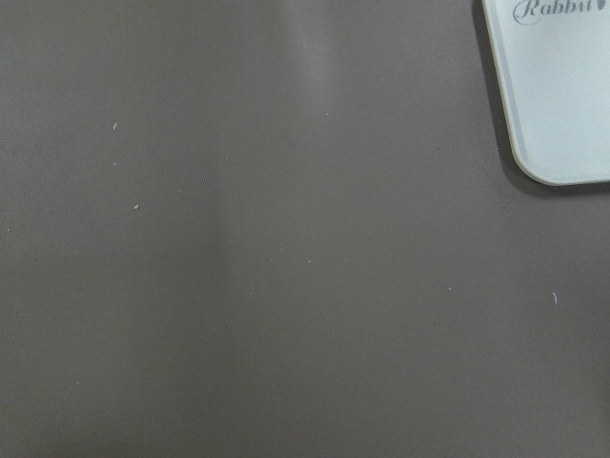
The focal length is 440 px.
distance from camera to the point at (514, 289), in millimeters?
Approx. 349 mm
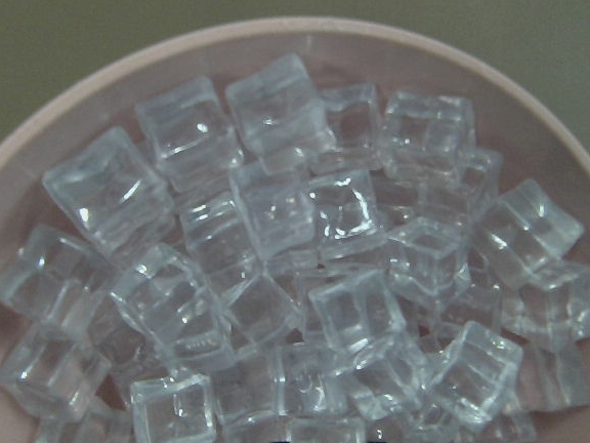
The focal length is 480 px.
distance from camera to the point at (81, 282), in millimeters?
Approx. 137 mm
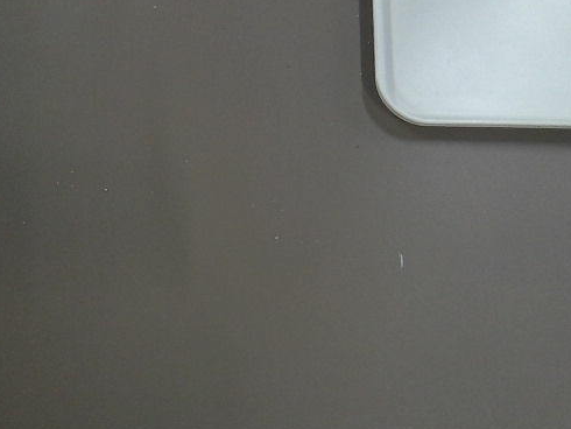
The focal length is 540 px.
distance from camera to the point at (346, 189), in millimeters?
Approx. 355 mm
